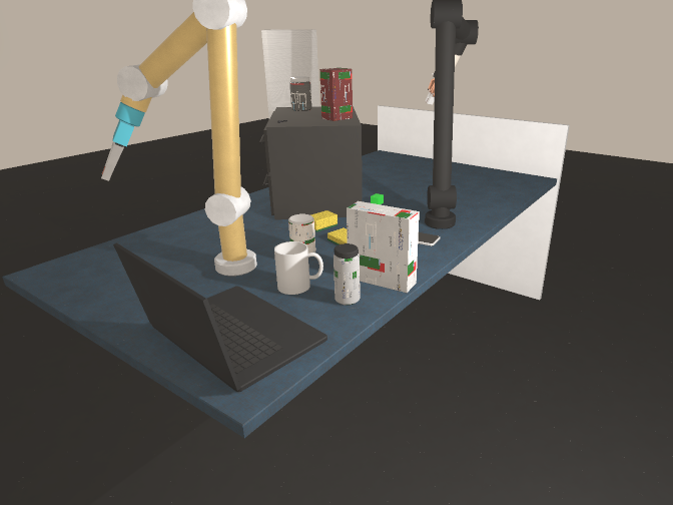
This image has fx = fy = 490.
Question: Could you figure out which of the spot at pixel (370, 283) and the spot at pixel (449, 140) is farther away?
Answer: The spot at pixel (449, 140).

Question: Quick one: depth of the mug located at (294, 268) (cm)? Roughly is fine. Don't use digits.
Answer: One hundred twenty-three centimetres.

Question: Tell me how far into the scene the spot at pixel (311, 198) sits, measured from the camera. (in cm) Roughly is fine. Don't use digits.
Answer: One hundred seventy-two centimetres.

